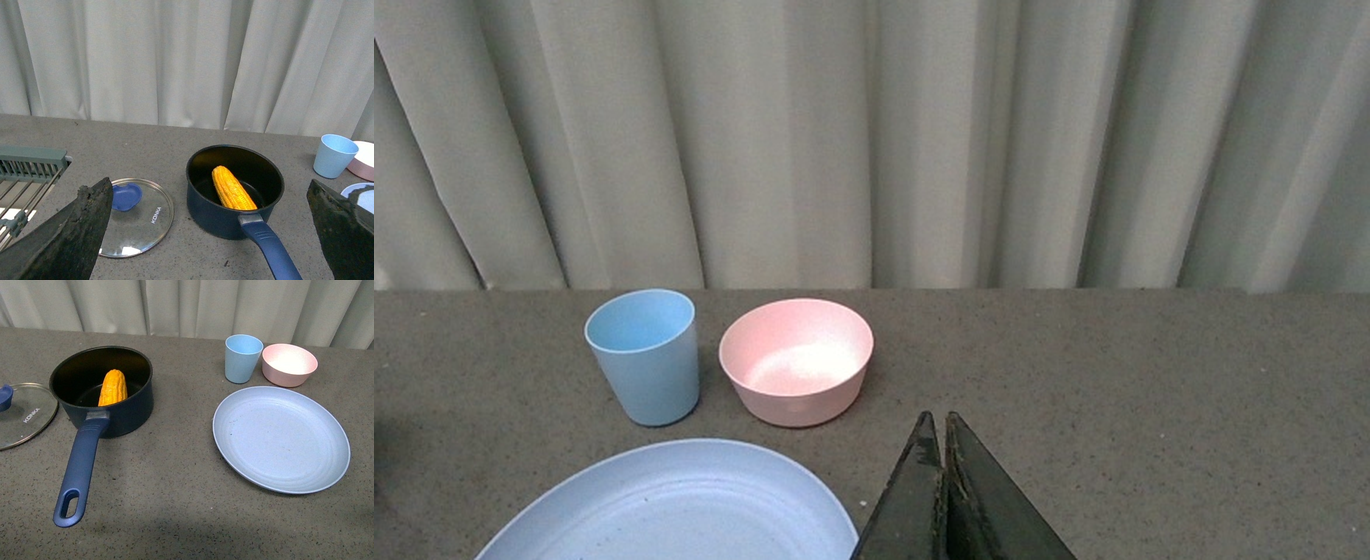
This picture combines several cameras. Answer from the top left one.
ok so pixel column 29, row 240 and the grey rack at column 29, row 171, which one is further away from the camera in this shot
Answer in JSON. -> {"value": "grey rack at column 29, row 171"}
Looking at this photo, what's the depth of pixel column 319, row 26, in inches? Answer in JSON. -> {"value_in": 20.7}
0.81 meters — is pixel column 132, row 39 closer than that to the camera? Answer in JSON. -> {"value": true}
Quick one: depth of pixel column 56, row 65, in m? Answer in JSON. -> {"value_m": 0.615}
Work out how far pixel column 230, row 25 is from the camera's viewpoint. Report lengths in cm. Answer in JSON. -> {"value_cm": 55.4}
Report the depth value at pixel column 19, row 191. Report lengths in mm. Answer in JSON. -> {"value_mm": 556}
